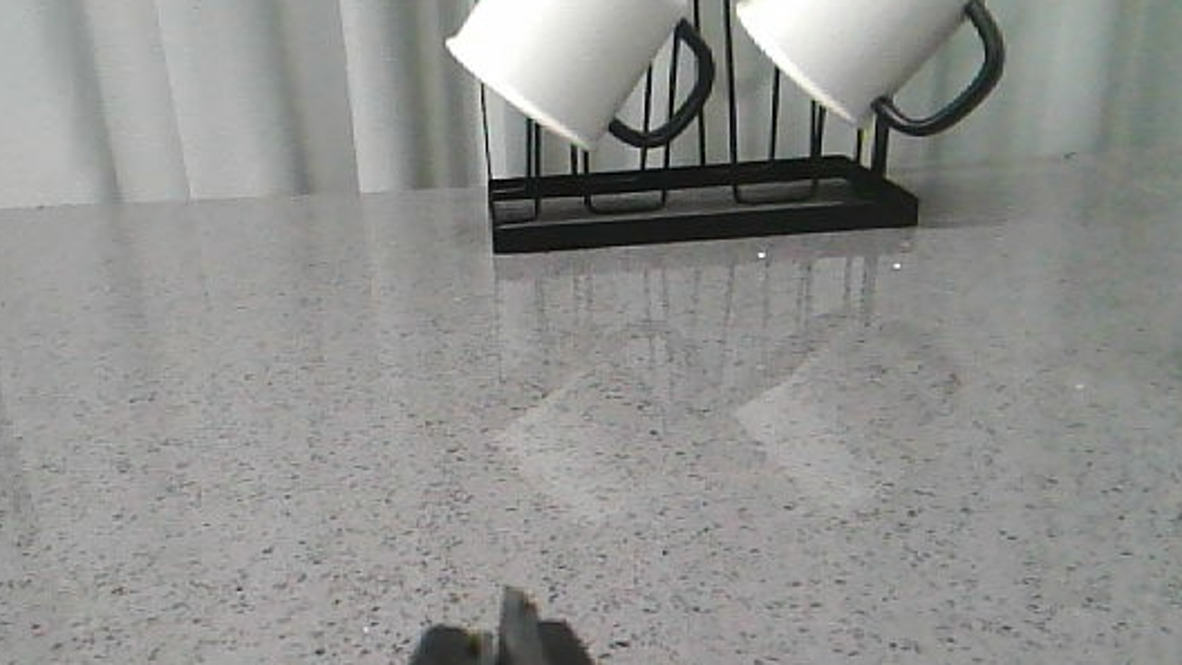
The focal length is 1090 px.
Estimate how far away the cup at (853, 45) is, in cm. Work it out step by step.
Actual size ≈ 11.2 cm
Edges: (760, 45), (1004, 45)
Size in pixels = 1004 - 760 = 244 px
Distance from the camera = focal length × actual size / size in pixels = 1090 × 11.2 / 244 = 50.0 cm
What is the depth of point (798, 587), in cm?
27.8
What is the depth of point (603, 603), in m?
0.28
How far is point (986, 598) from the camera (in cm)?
26.8
